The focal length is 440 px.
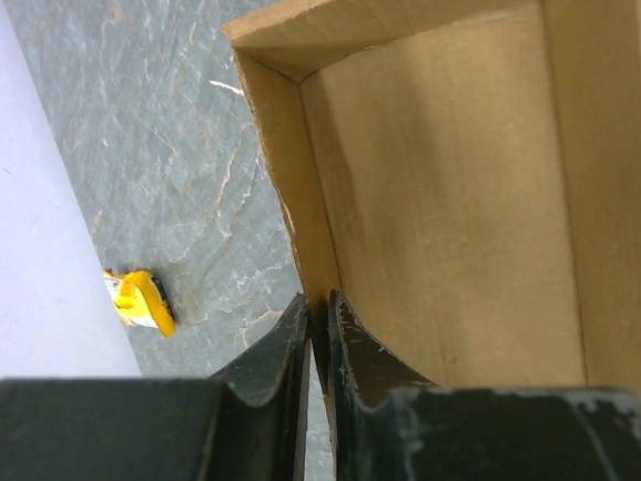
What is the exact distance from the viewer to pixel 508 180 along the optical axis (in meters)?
0.158

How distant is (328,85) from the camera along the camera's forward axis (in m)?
0.167

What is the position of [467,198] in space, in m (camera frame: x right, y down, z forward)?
(0.056, -0.016, 0.165)

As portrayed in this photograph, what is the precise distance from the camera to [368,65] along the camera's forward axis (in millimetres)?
160

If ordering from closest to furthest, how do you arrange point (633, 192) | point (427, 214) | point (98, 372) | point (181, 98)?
1. point (633, 192)
2. point (427, 214)
3. point (181, 98)
4. point (98, 372)

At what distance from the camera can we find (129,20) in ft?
1.069

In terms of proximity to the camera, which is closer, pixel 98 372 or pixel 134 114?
pixel 134 114

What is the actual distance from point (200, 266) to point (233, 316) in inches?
1.97

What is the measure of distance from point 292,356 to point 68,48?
0.461 metres

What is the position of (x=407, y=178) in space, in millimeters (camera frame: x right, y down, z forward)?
(34, -24, 170)

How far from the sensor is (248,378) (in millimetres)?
78

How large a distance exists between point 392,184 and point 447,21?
0.059 metres

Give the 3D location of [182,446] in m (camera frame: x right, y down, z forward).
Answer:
(-0.010, 0.015, 0.032)

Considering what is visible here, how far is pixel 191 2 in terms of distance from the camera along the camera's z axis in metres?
0.267

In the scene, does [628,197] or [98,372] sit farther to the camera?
[98,372]

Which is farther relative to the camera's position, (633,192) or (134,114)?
(134,114)

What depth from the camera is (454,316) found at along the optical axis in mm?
176

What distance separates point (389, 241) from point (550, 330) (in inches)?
2.80

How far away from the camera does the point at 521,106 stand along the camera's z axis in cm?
15.0

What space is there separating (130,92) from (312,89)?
0.812ft

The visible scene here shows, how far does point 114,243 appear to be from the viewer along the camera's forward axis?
47.4 cm

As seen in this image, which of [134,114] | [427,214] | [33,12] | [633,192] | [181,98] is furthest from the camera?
[33,12]

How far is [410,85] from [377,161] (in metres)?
0.030
